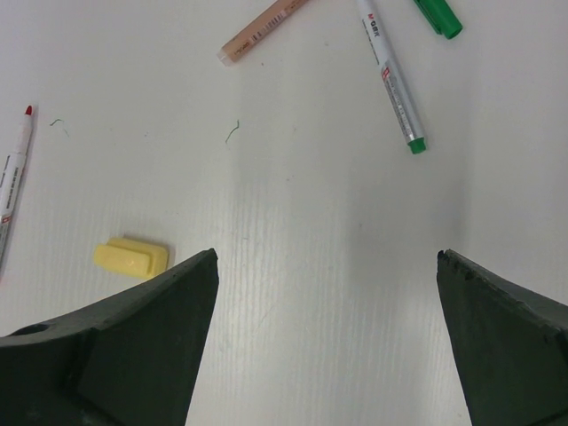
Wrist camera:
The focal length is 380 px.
Does nudging the green-ended pen @ 391,75 on its left side, as the camera sees it, move it closer or farther, relative to the yellow cap @ 131,256? -> farther
To guide a person at the camera from the orange pen @ 262,31 to the red-tipped pen @ 4,209, do I say go left or right? -> left
If the green cap @ 439,16 were exchanged with the yellow cap @ 131,256, would the green cap @ 439,16 have to travel leftward in the camera's view? -> yes
Which way, left or right, would the green cap @ 439,16 travel in the picture if someone kicked it straight at the red-tipped pen @ 4,209? -> left
Is pulling the orange pen @ 262,31 to the right in the photo a way to move it away from the green-ended pen @ 391,75? -> no
